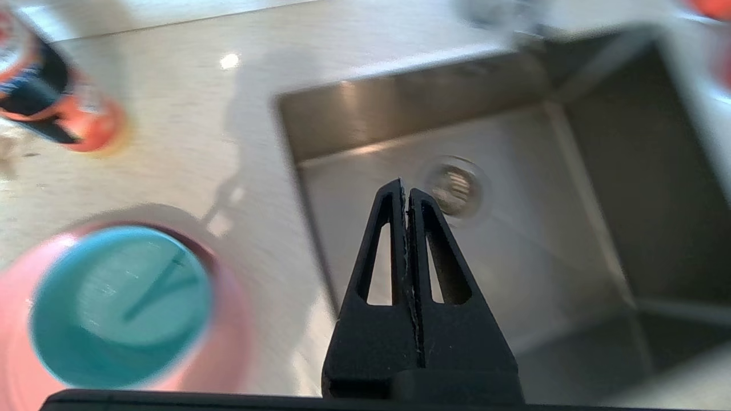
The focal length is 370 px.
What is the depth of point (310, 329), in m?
0.329
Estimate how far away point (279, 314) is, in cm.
32.7
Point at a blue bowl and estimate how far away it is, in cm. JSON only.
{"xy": [120, 315], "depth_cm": 30.4}
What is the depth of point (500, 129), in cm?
65.7
